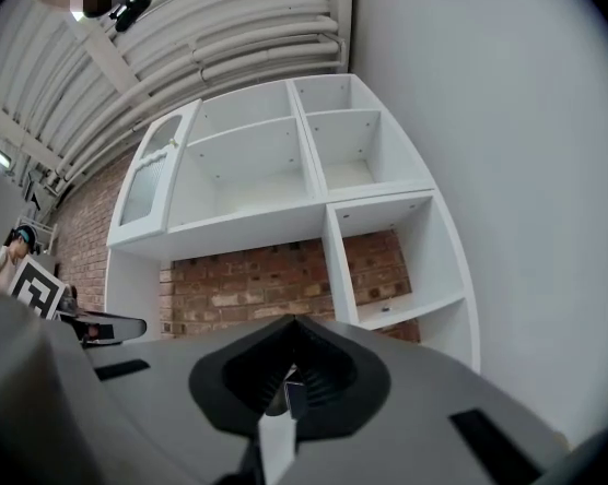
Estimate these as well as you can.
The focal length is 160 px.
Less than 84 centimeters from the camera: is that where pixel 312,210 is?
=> yes
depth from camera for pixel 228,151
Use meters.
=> Somewhere near 0.498 meters.
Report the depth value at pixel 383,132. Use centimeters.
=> Around 46.2 centimeters.
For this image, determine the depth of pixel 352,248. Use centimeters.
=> Around 62.0 centimeters.
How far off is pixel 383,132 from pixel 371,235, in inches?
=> They're about 14.8 inches apart.
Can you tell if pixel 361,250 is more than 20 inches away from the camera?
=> yes
